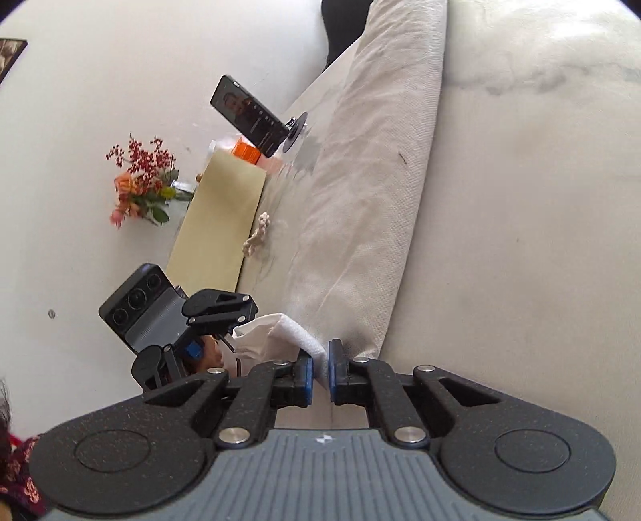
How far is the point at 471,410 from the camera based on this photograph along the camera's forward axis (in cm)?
6.1

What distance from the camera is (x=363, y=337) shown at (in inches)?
5.46

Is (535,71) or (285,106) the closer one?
(535,71)

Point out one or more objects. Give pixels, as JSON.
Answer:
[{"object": "stand", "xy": [295, 133]}]

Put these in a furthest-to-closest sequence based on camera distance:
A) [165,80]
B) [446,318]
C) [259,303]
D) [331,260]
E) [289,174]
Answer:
[165,80], [289,174], [259,303], [331,260], [446,318]

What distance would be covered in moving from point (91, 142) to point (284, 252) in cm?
88.6

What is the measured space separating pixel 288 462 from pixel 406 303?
10.9cm

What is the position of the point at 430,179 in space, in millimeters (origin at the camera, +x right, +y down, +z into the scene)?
(61, -56, 158)

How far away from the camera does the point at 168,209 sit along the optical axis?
0.785m

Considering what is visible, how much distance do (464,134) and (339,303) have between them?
4.70 inches

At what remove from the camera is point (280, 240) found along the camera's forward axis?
361mm

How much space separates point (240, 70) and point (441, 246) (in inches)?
43.81

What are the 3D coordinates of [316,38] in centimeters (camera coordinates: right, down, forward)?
(-2.8, -104.3, 100.1)

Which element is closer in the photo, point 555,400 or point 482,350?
point 555,400

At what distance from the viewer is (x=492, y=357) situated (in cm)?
9.8

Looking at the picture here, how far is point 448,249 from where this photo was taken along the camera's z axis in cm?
13.4

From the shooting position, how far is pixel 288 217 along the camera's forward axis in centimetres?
36.4

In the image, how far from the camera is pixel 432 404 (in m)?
0.072
